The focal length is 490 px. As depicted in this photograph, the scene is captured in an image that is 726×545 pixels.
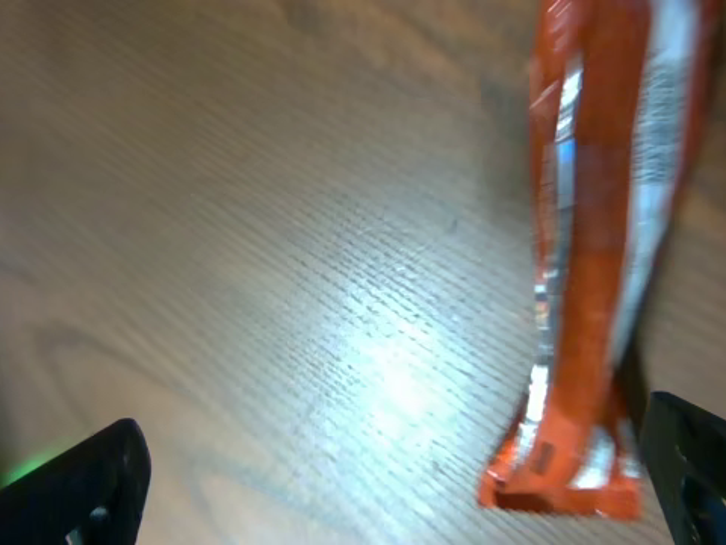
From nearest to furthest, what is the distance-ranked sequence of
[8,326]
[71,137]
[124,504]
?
[124,504]
[71,137]
[8,326]

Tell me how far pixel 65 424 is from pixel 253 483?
0.449ft

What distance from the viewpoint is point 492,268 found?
171 millimetres

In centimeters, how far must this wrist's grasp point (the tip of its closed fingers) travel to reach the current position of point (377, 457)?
12.2

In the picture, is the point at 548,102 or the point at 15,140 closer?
the point at 548,102

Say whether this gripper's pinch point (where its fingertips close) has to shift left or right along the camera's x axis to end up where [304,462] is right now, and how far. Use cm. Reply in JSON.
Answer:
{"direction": "left", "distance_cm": 3.0}

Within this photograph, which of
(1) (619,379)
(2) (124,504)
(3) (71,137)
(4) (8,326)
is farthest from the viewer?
(4) (8,326)

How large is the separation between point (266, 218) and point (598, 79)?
0.13m

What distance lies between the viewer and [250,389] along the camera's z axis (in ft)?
0.76

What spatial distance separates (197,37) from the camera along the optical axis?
0.20 metres

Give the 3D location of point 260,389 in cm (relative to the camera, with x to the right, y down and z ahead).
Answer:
(-4.7, 5.4, 22.8)

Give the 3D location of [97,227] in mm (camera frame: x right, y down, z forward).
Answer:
(-133, -22, 251)

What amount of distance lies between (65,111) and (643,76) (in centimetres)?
25.0

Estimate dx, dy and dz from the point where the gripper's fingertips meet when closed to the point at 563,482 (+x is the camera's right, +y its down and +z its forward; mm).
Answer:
(57, 28, 50)

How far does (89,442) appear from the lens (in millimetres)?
78

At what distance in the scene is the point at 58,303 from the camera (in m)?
0.28

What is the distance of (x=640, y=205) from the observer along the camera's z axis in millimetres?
123

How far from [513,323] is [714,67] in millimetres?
97

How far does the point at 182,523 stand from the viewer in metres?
0.27

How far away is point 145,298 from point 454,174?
166mm

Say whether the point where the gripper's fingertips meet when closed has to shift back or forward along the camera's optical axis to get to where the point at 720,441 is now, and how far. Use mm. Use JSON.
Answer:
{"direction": "back", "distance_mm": 24}

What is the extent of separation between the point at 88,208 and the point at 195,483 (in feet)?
0.50

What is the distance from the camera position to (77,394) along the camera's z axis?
28.7cm

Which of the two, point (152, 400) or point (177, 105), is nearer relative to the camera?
point (177, 105)

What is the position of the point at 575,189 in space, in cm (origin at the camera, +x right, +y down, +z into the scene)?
(5.6, -2.2, 12.7)

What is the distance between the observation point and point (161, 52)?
0.21 m

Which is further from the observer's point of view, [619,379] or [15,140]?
[15,140]
